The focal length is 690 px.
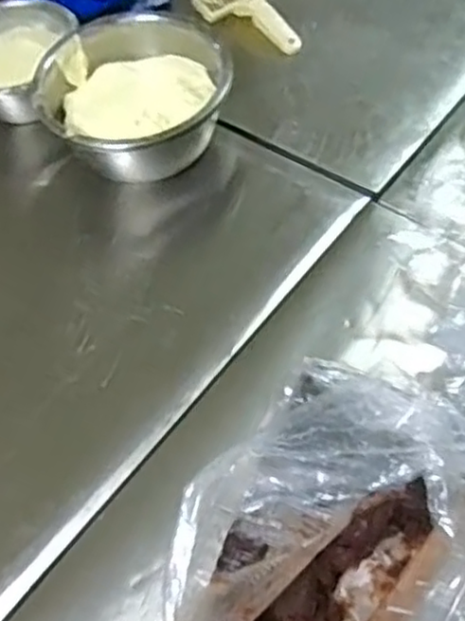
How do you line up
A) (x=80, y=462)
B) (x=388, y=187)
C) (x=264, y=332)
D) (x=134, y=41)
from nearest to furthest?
(x=80, y=462)
(x=264, y=332)
(x=388, y=187)
(x=134, y=41)

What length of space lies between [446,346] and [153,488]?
35.4 cm

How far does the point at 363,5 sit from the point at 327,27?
8.1 cm

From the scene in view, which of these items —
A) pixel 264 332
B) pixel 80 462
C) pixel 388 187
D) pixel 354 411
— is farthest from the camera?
pixel 388 187

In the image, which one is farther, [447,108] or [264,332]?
[447,108]

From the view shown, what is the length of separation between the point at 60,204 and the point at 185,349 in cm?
38.1

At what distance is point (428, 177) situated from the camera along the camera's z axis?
942 millimetres

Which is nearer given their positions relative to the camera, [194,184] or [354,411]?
[354,411]

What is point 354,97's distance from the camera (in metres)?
1.04

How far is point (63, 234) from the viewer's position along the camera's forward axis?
0.96m

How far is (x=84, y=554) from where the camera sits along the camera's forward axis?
0.68 m

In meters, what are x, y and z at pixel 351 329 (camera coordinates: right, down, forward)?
(0.139, 0.024, 0.810)

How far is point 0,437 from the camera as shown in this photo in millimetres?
757

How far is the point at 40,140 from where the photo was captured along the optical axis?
110.0 centimetres

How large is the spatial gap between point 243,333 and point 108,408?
18.2 cm

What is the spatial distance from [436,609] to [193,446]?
298mm

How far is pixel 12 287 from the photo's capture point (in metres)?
0.87

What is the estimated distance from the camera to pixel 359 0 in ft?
3.86

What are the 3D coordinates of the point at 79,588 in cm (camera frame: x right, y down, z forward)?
(-15.4, 27.7, 66.0)

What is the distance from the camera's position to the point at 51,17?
1.12m

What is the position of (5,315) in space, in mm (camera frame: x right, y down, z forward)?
(-274, 8, 846)

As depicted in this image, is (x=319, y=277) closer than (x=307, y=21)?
Yes

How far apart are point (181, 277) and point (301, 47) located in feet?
1.46
